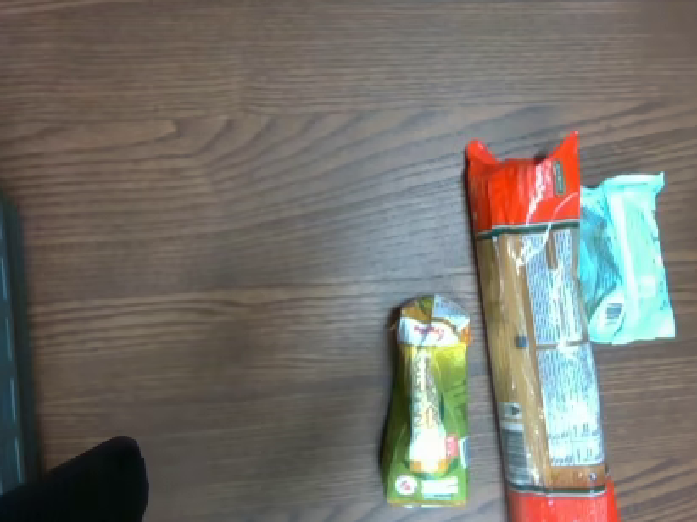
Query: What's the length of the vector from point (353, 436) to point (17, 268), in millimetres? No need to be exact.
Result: 251 millimetres
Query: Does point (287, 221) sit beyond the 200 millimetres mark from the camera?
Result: yes
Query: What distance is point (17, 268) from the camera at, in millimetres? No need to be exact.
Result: 394 millimetres
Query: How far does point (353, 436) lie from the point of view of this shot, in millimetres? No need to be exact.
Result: 398 millimetres
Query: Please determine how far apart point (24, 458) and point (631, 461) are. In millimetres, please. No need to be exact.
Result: 423 millimetres
